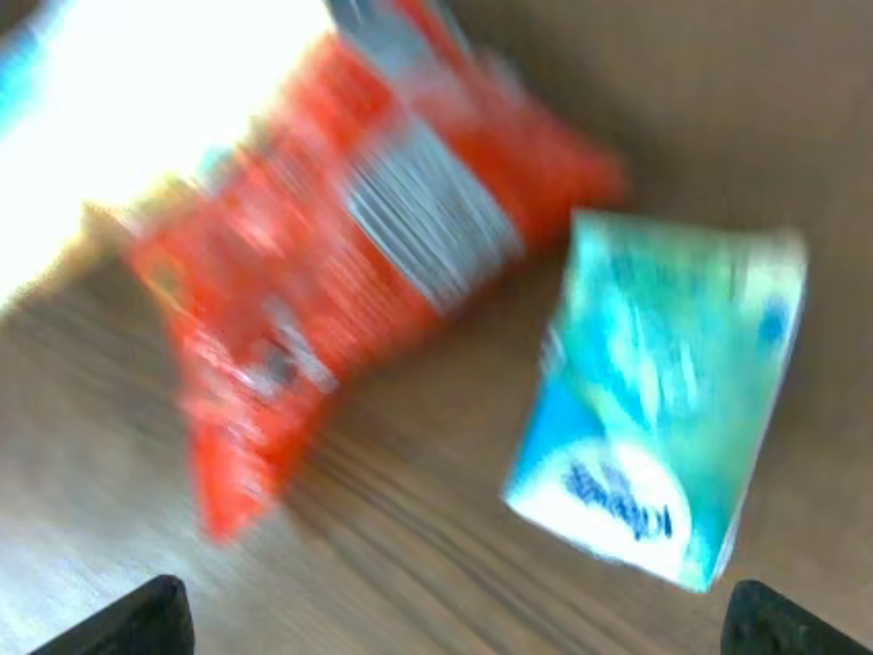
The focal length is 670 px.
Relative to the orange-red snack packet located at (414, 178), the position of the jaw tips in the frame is lower.
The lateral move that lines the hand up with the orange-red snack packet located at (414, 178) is 11 mm to the left.
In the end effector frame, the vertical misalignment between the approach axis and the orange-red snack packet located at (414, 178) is 44 mm up.
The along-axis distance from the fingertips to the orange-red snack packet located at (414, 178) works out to 108 mm.
